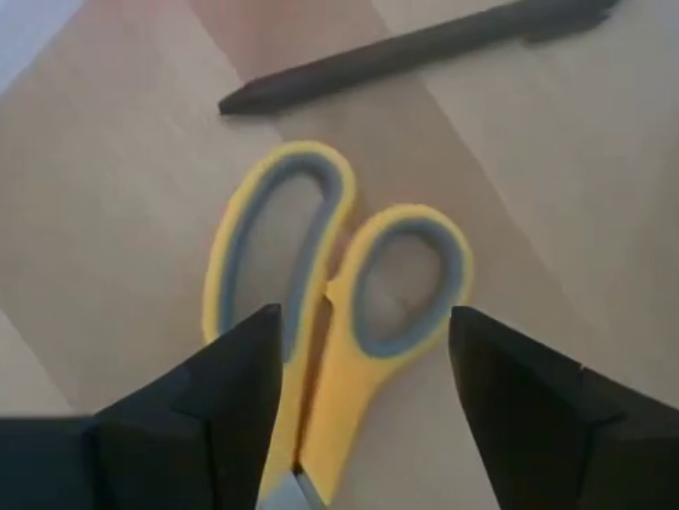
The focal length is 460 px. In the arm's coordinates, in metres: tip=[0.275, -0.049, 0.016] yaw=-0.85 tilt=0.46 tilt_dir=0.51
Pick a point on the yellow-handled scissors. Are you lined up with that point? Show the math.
Yellow-handled scissors: pixel (347, 374)
Where the gripper would land: (354, 326)
Gap right in the image: about -0.002 m
Gap up in the image: about -0.014 m
Image right, in the arm's axes = (cos(yaw), sin(yaw)) = (cos(-0.85), sin(-0.85)) = (0.660, -0.751)
Image up, in the arm's axes = (-sin(yaw), cos(yaw)) = (0.751, 0.660)
Move = gap right * image right + gap up * image up = -0.002 * (0.660, -0.751) + (-0.014) * (0.751, 0.660) = (-0.012, -0.008) m
Target = tip + move = (0.275, -0.049) + (-0.012, -0.008) = (0.263, -0.057) m
Distance to move = sqrt((-0.012)^2 + (-0.008)^2) = 0.014 m
Lined up (within 0.02 m)? 0.014 < 0.02, so yes
